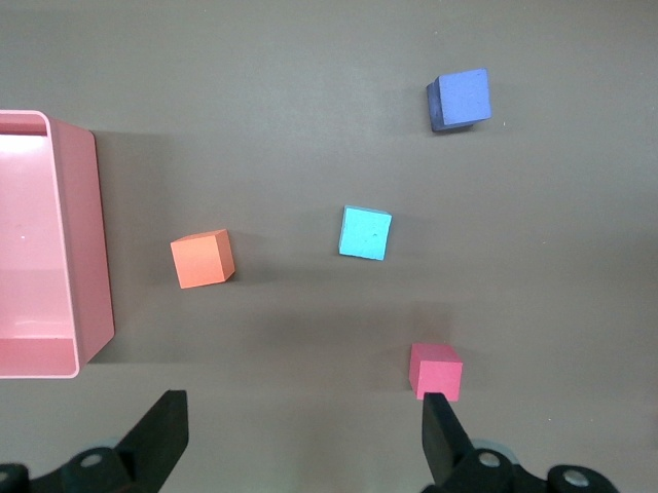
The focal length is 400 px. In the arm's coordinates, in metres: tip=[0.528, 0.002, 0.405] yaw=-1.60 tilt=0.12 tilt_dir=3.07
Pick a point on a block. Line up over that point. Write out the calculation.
Block: pixel (202, 256)
Going straight down, the gripper lands at: (326, 234)
Error right in the image ≈ -0.158 m
Error up in the image ≈ -0.014 m
Image right, in the arm's axes = (cos(yaw), sin(yaw)) = (cos(-1.60), sin(-1.60)) = (-0.029, -1.000)
Image up, in the arm's axes = (-sin(yaw), cos(yaw)) = (1.000, -0.029)
Move = error right × image right + error up × image up = -0.158 × (-0.029, -1.000) + (-0.014) × (1.000, -0.029) = (-0.009, 0.158) m
Goal = tip + move = (0.528, 0.002) + (-0.009, 0.158) = (0.519, 0.160) m
Length of the move = √((-0.009)² + 0.158²) = 0.158 m
Lined up to begin with (within 0.02 m)? 0.158 ≥ 0.02, so no
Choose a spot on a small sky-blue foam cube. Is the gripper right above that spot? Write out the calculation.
Small sky-blue foam cube: pixel (364, 235)
Going straight down, the gripper lands at: (326, 234)
Error right in the image ≈ 0.050 m
Error up in the image ≈ 0.007 m
Image right, in the arm's axes = (cos(yaw), sin(yaw)) = (cos(-1.60), sin(-1.60)) = (-0.029, -1.000)
Image up, in the arm's axes = (-sin(yaw), cos(yaw)) = (1.000, -0.029)
Move = error right × image right + error up × image up = 0.050 × (-0.029, -1.000) + 0.007 × (1.000, -0.029) = (0.006, -0.050) m
Goal = tip + move = (0.528, 0.002) + (0.006, -0.050) = (0.534, -0.048) m
Length of the move = √(0.006² + (-0.050)²) = 0.050 m
Lined up (within 0.02 m)? 0.050 ≥ 0.02, so no
